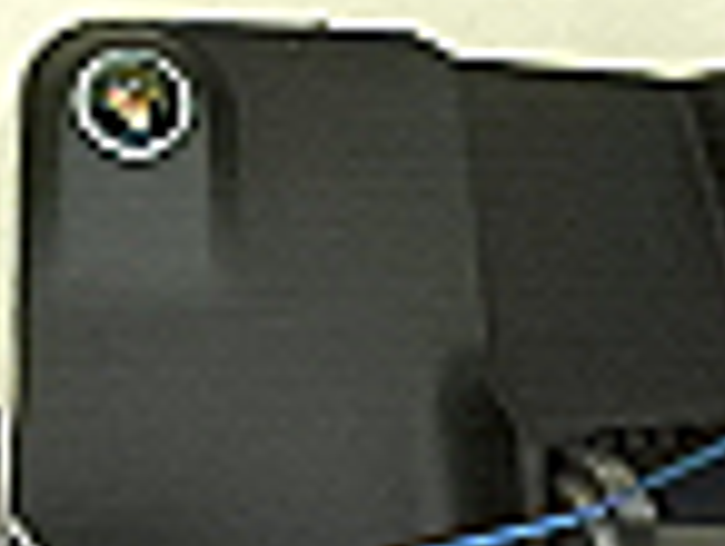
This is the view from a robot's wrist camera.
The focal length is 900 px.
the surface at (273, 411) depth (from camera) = 17 in.
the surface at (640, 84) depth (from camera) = 23 in.
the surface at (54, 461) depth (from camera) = 16 in.
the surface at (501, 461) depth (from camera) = 17 in.
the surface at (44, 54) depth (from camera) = 18 in.
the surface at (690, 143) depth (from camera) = 23 in.
